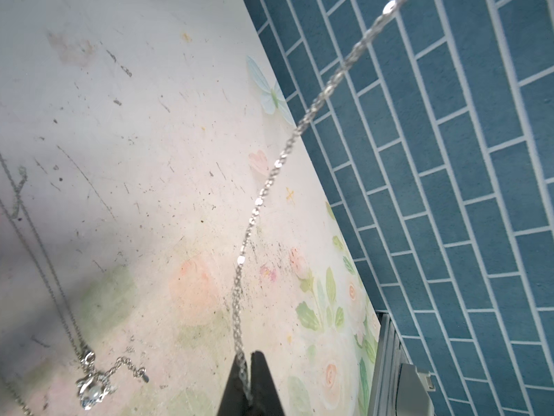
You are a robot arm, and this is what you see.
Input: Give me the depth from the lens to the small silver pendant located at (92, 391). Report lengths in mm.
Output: 108
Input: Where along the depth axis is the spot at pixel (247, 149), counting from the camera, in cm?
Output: 27.9
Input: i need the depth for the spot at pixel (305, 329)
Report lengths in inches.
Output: 10.9
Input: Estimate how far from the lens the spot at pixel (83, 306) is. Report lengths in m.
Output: 0.114
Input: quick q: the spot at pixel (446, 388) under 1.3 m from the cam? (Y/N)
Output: Y
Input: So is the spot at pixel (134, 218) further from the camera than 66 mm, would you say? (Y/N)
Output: Y
